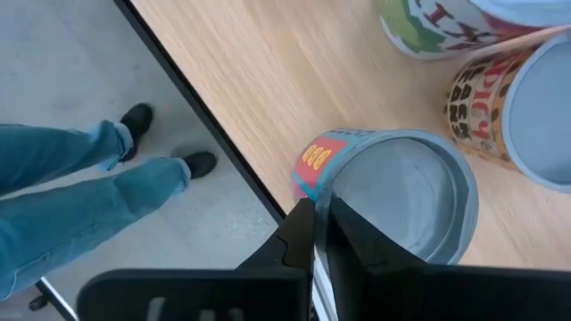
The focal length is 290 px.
(1) Tell the distance of the fingers tips to the can near <397, 172>.
Solution: about 40 millimetres
